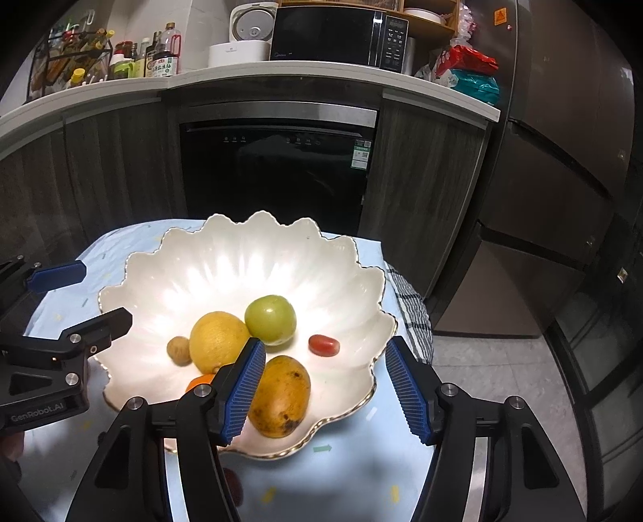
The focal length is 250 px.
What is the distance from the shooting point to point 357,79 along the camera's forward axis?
1.522ft

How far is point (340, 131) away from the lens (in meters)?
0.578

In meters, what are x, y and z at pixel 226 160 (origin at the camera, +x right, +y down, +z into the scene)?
(-0.296, -0.347, 0.642)

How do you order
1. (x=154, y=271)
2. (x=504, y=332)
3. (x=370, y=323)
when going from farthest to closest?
(x=504, y=332)
(x=154, y=271)
(x=370, y=323)

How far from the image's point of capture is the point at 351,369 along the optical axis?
191 mm

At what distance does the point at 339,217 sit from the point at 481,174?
1.524ft

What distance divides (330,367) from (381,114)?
61.7 centimetres

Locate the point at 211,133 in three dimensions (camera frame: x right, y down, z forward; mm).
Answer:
(-336, -419, 588)

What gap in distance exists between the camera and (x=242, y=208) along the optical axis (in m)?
0.746

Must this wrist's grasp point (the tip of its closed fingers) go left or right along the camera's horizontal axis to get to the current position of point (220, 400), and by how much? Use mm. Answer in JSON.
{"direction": "left", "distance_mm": 36}

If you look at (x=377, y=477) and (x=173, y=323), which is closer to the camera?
(x=377, y=477)

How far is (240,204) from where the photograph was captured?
736 millimetres

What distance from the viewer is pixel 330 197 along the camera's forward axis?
2.314 feet

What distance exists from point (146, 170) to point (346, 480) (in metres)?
0.809

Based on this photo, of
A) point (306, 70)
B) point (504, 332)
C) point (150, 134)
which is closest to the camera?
point (306, 70)

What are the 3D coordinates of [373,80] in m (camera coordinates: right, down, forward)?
(0.118, -0.478, 0.459)

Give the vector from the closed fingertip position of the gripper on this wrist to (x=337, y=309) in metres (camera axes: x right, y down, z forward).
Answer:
(0.012, -0.001, 0.131)

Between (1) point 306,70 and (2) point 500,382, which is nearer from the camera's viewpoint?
(1) point 306,70

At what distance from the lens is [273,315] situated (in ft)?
0.683

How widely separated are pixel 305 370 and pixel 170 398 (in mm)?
126

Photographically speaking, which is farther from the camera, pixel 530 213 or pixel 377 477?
pixel 530 213

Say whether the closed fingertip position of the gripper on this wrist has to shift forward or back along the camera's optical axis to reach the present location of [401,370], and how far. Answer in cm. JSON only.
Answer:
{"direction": "back", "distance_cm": 3.7}

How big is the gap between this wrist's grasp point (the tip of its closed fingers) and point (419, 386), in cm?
6.1

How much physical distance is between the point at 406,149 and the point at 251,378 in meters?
0.679

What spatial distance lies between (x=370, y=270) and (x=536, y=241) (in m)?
0.747

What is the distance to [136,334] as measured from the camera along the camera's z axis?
191mm

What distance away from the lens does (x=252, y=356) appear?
0.100 m
